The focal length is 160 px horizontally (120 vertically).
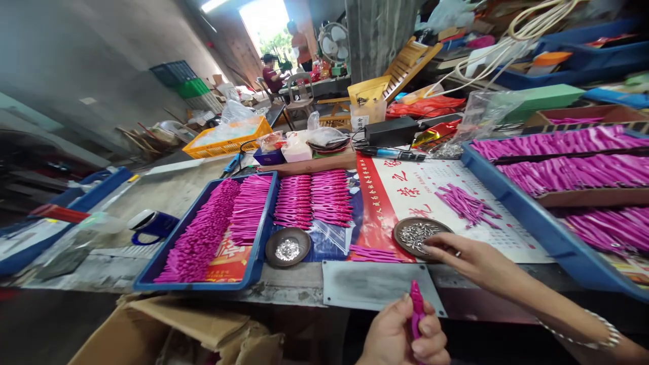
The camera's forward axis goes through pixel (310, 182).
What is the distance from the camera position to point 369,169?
22.01 inches

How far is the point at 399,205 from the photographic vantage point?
1.408 feet

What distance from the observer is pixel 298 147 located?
0.499 meters

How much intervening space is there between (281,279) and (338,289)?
5.05 inches

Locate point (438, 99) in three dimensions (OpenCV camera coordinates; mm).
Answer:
(543, -467, 676)

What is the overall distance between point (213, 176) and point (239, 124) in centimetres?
51.3

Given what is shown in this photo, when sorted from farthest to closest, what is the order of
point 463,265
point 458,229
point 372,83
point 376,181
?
point 372,83 > point 376,181 > point 458,229 > point 463,265

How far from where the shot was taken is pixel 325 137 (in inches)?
19.81

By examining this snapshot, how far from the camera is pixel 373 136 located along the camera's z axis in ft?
1.949

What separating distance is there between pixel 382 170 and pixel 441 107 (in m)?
0.476

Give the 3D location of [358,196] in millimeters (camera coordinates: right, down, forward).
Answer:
(145, 54, 482)

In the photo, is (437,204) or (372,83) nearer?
(437,204)

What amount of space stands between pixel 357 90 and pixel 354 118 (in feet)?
0.470

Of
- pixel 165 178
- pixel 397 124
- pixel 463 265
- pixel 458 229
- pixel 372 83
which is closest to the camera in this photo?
pixel 463 265

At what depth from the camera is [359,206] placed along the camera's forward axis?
17.83 inches

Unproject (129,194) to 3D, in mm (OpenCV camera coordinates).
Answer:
(-1033, 86, 914)

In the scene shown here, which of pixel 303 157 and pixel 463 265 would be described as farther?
pixel 303 157

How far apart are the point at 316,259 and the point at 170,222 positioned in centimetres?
50.9

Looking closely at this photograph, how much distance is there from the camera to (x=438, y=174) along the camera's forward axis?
0.477m

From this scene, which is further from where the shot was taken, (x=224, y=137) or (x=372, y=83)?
(x=224, y=137)

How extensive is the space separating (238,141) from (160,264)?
2.534 ft

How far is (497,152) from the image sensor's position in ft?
1.292

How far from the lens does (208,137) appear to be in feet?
3.337
